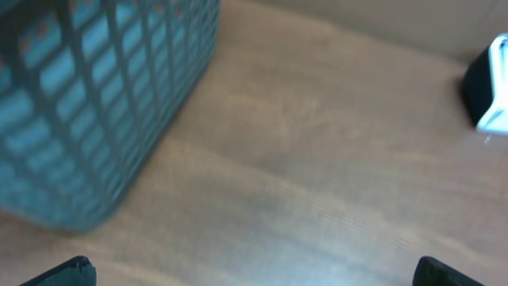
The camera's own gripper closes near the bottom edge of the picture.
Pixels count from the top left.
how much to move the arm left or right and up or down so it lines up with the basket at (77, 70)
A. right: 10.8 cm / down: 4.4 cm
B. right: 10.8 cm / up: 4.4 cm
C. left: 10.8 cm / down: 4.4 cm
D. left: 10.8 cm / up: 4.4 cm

D

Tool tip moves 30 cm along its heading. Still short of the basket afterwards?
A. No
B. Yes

A

